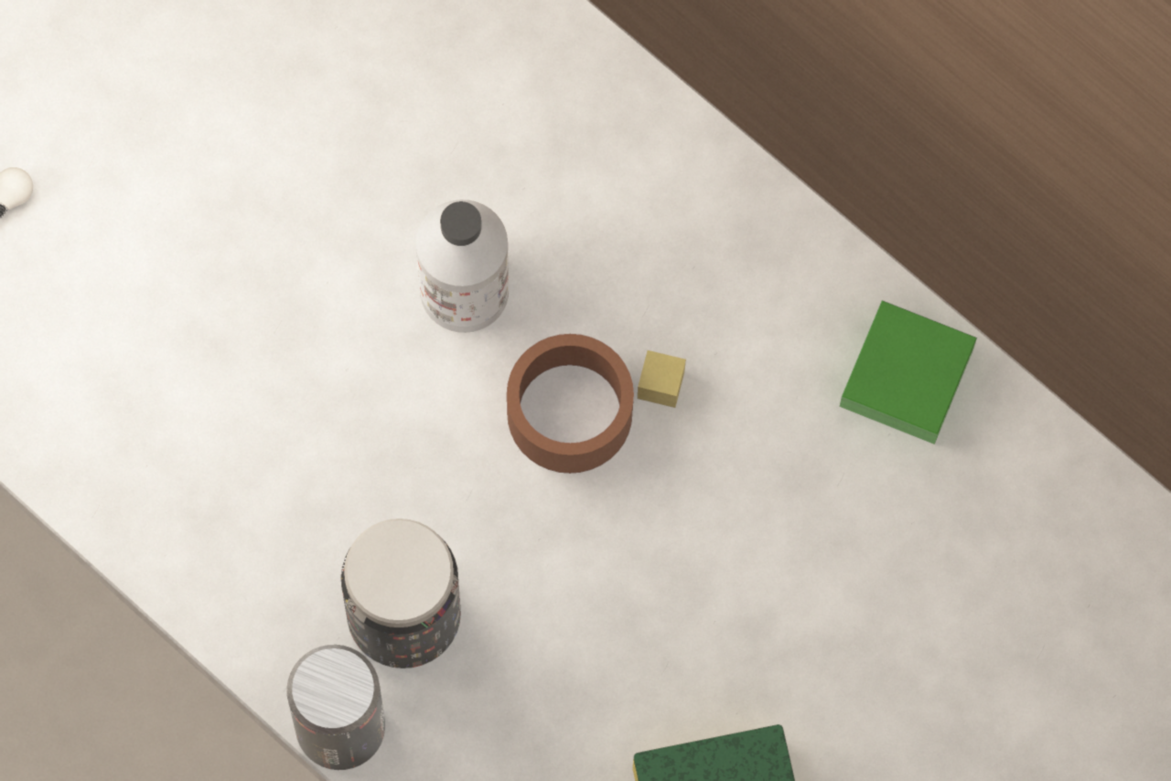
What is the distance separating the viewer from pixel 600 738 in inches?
124.70

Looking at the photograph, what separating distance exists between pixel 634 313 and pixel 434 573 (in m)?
0.308

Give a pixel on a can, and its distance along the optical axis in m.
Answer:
[336,707], 3.048 m

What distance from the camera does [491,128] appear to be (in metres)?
3.313

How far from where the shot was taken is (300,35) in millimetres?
3335

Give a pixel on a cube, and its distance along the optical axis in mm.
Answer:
[660, 379], 3221 mm

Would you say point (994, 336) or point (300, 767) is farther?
point (300, 767)

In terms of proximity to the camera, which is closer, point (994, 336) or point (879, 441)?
point (879, 441)

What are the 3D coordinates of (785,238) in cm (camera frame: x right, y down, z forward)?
(15.3, -11.6, 328.8)

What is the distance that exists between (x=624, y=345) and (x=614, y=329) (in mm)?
15

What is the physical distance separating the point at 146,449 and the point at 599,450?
34.2 centimetres

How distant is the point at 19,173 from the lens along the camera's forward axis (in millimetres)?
3269

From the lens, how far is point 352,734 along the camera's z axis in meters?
3.059

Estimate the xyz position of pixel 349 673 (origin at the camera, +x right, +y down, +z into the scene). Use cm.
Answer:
(-16.8, 20.1, 305.5)

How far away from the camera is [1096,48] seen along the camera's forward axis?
3.148 m

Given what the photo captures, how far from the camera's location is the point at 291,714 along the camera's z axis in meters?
3.083

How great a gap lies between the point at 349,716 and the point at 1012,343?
953mm

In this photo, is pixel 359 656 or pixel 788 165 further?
pixel 788 165

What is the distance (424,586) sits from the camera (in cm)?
307.1
